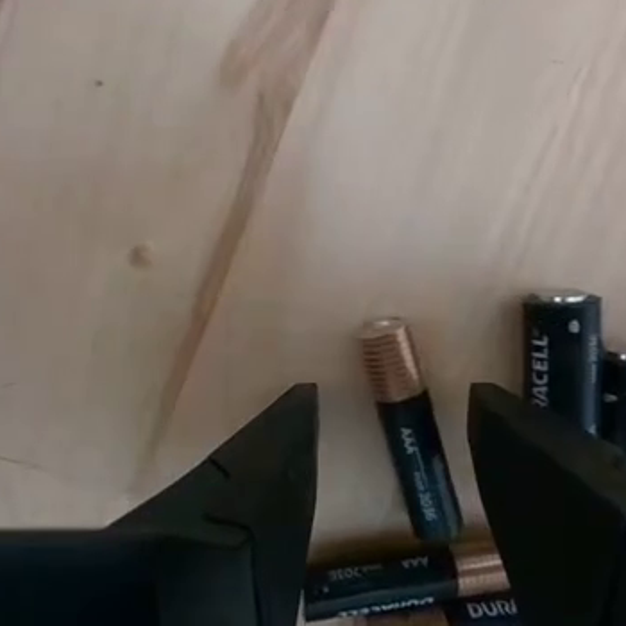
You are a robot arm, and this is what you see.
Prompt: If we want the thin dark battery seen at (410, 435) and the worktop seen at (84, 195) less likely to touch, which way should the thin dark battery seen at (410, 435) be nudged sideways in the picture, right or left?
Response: right

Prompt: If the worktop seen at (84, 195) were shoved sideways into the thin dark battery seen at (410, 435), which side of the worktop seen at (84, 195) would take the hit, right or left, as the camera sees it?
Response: right

